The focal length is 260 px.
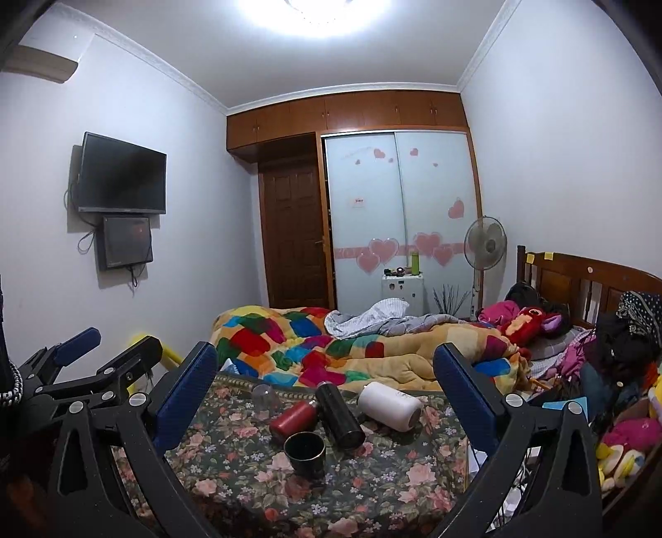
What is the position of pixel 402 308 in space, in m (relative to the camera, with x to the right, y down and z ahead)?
(0.436, 0.190, 1.343)

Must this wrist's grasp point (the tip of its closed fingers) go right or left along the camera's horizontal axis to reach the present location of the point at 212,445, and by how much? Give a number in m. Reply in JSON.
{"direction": "left", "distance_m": 0.260}

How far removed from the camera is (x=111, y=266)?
41.61 inches

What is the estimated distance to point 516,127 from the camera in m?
1.200

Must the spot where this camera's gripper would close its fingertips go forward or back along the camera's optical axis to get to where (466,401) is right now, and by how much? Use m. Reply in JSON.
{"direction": "back", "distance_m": 0.045}

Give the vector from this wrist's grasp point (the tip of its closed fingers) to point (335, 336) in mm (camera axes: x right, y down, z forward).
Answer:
(63, 274, 1121)

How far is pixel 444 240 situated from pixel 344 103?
1.724 m

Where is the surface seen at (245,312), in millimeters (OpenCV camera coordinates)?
(-416, 207, 1329)

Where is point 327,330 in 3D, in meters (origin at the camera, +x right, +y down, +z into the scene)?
(0.023, 0.304, 1.356)

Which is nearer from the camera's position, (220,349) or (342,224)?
(220,349)

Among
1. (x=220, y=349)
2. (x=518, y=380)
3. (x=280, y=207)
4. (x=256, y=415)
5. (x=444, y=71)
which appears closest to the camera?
(x=256, y=415)

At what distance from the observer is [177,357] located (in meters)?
1.535

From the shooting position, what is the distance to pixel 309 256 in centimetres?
317.5

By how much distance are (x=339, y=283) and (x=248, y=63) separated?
7.469 ft

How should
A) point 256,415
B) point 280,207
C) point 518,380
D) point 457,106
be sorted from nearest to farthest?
point 256,415
point 518,380
point 457,106
point 280,207

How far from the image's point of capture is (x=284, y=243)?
126.47 inches

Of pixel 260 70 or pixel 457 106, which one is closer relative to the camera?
pixel 260 70

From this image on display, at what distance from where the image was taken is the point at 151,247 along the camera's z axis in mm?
1380

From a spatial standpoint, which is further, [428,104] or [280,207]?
[280,207]

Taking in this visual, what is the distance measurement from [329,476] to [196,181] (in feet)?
7.601

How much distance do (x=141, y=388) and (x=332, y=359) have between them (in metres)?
1.282

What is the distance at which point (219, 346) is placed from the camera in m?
1.069

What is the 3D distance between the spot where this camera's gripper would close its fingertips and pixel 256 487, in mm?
456

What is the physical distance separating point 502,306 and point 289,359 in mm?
1315

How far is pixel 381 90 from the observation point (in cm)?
210.2

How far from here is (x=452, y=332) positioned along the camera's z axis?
859mm

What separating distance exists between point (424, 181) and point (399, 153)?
359mm
